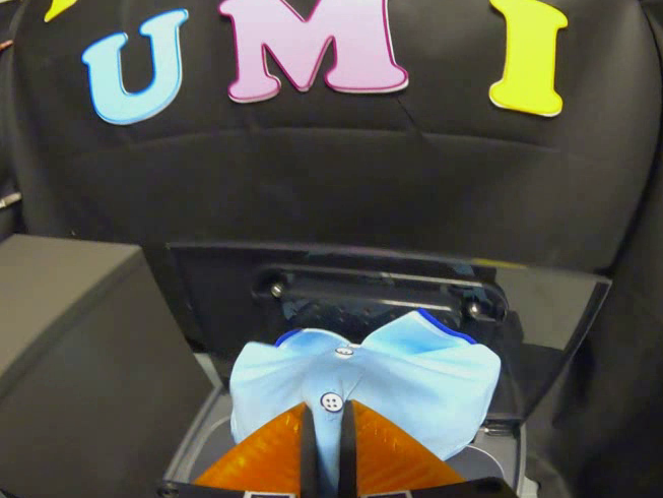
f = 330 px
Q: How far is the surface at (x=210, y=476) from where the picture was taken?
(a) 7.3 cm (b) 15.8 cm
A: a
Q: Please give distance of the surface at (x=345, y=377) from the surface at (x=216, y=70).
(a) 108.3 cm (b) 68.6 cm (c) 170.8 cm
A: b
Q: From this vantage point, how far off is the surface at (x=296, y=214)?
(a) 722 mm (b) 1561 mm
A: a
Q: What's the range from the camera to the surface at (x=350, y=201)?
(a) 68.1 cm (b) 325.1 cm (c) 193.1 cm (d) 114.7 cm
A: a
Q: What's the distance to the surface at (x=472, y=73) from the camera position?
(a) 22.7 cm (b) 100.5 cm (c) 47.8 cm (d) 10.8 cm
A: c
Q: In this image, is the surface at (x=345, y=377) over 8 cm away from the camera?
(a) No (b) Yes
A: b
